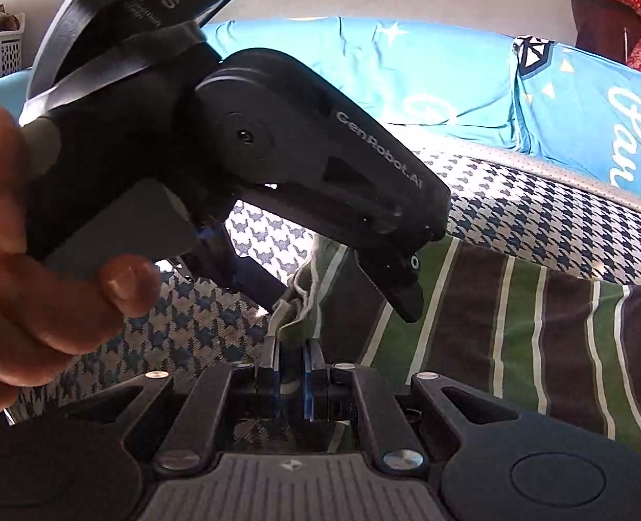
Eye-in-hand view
| the surface at [320, 32] camera depth (millimetres) | 505 |
| closer: the surface at [165, 208] or the surface at [437, 86] | surface at [165, 208] |
| range to the surface at [419, 181] (millimetres) | 100 |
